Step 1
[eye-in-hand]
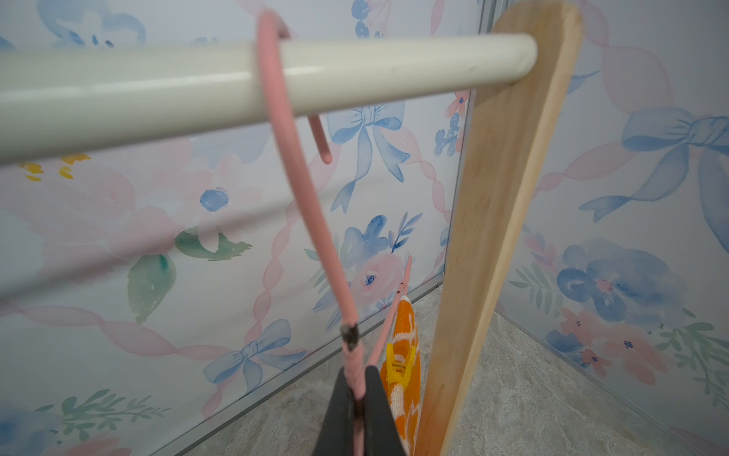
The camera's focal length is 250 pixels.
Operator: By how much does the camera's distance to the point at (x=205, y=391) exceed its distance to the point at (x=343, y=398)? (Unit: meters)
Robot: 0.334 m.
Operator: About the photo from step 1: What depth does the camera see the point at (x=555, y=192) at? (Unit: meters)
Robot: 0.439 m.
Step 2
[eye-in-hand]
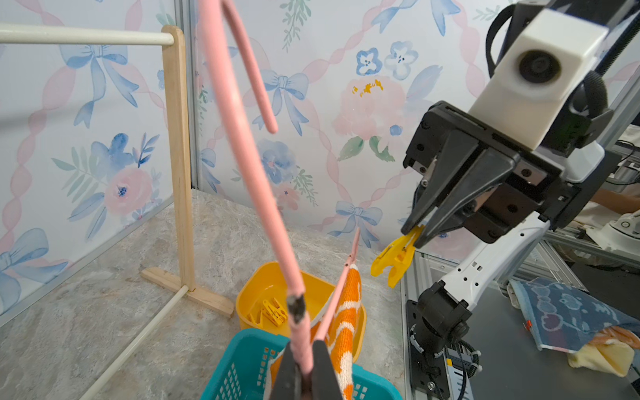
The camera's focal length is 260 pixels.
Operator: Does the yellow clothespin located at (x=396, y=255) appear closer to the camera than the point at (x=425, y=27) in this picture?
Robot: Yes.
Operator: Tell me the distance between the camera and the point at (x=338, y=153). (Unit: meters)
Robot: 0.766 m.
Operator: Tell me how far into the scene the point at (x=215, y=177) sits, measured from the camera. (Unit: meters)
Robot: 0.891 m.
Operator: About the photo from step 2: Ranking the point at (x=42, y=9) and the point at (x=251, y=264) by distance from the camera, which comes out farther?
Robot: The point at (x=251, y=264).
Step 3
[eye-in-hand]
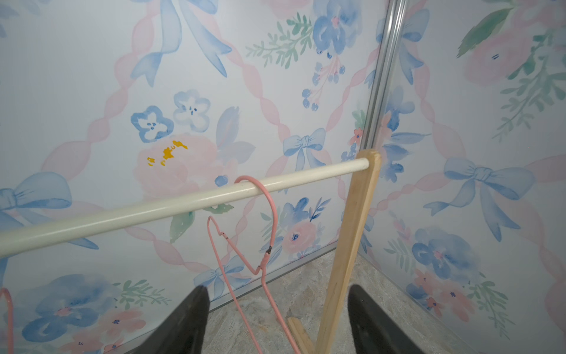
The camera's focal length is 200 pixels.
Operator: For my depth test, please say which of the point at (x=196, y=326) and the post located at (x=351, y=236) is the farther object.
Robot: The post located at (x=351, y=236).
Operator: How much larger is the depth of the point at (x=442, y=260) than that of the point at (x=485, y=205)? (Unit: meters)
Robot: 0.096 m.
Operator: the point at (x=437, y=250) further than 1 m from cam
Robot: No.
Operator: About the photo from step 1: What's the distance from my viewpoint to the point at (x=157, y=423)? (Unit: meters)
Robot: 0.382 m.
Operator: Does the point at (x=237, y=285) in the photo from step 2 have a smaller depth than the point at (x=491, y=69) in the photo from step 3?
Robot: No.
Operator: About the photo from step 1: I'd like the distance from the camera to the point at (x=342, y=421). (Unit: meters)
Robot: 0.068 m.
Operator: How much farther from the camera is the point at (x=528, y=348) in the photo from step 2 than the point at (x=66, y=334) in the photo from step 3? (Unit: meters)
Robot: 0.236 m.
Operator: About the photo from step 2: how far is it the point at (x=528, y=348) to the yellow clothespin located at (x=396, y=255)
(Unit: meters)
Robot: 0.681 m.
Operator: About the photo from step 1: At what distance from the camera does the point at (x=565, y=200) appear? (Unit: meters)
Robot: 0.430 m.
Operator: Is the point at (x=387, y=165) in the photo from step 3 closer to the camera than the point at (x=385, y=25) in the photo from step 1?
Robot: No.
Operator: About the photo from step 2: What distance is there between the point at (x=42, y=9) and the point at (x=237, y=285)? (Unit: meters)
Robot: 0.575 m.
